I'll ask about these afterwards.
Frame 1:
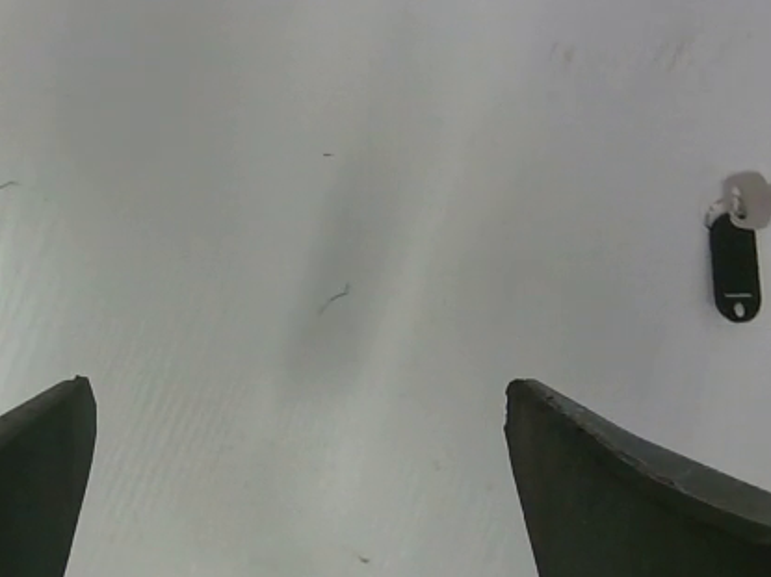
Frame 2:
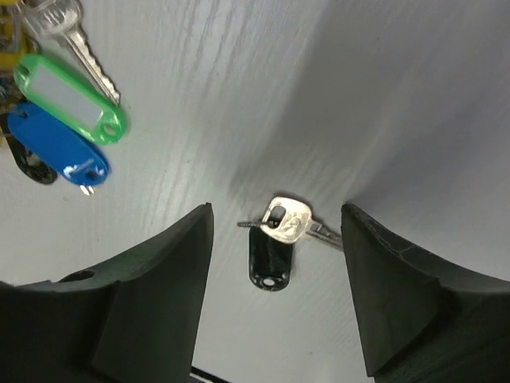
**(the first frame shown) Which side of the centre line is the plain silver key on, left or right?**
right

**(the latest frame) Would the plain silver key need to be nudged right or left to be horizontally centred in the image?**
right

